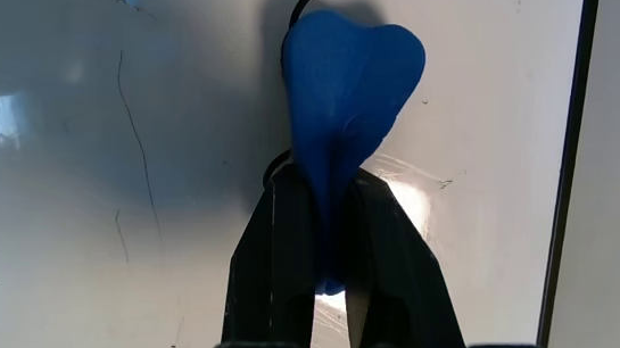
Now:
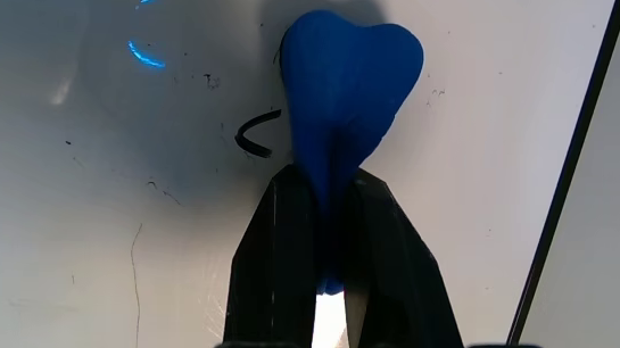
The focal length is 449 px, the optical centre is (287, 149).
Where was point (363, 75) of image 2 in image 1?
moved
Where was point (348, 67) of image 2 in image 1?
moved
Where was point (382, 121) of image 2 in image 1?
on the gripper
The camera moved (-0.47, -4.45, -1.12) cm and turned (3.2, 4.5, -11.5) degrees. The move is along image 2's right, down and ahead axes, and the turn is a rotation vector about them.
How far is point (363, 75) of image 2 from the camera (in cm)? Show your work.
Match in image 1: it moved, so can't triangulate
Depth by eye ≈ 10.7 cm
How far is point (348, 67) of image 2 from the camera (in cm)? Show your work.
Match in image 1: it moved, so can't triangulate
Depth by eye ≈ 10.5 cm
